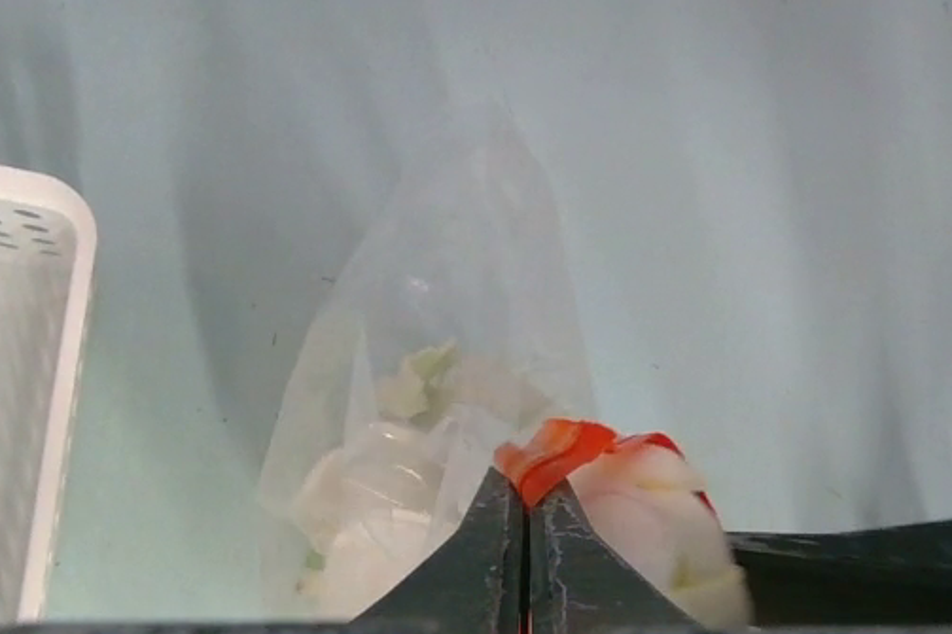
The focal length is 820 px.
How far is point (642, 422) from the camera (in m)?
0.440
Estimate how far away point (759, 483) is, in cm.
46.6
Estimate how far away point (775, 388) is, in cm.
47.4
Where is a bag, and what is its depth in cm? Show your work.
Pixel: (441, 356)
Edges: (259, 494), (559, 235)
Size in the image = sqrt((559 - 259)^2 + (494 - 235)^2) = 396 px
Real size ≈ 19.6 cm
Distance = focal length * real size / size in the image = 820 * 19.6 / 396 = 40.6 cm
